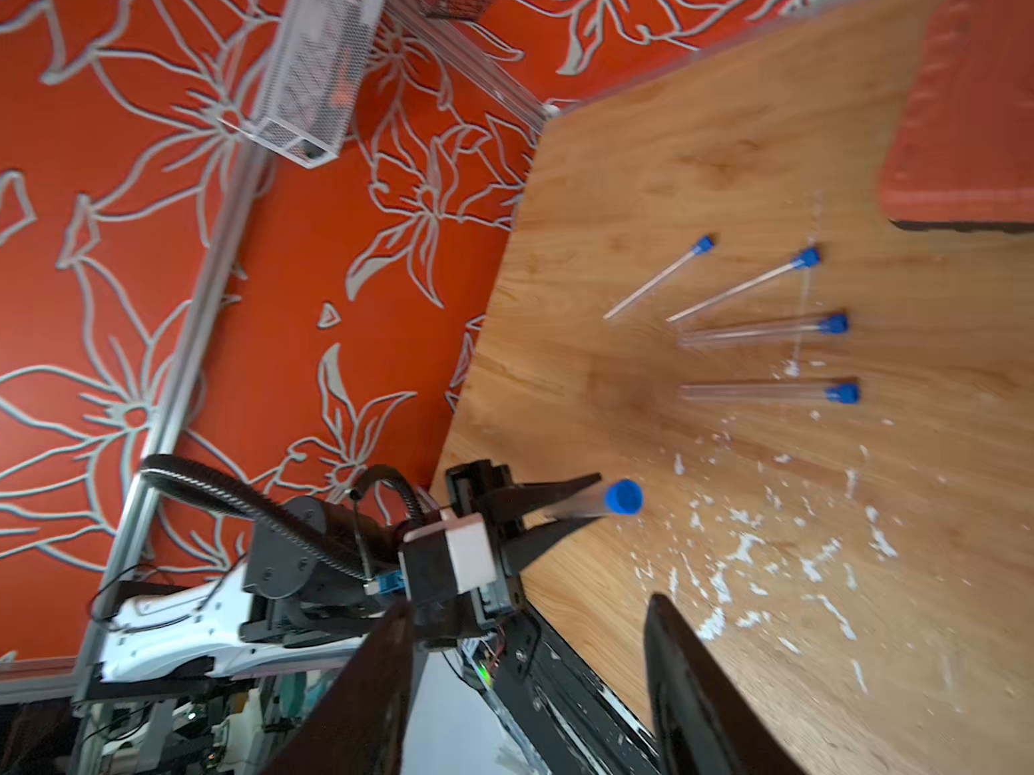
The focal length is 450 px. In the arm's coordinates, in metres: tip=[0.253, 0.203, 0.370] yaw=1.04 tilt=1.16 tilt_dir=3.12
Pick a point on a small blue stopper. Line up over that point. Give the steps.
Small blue stopper: pixel (808, 257)
Going straight down, the gripper lands at: (925, 615)
Error right in the picture ≈ 0.003 m
Error up in the picture ≈ 0.274 m
Picture right, in the arm's axes = (cos(yaw), sin(yaw)) = (cos(1.04), sin(1.04)) = (0.506, 0.862)
Picture up, in the arm's axes = (-sin(yaw), cos(yaw)) = (-0.862, 0.506)
Move = error right × picture right + error up × picture up = 0.003 × (0.506, 0.862) + 0.274 × (-0.862, 0.506) = (-0.235, 0.141) m
Goal = tip + move = (0.253, 0.203) + (-0.235, 0.141) = (0.018, 0.344) m
Length of the move = √((-0.235)² + 0.141²) = 0.274 m
Lined up before the move (within 0.02 m)? 0.274 ≥ 0.02, so no
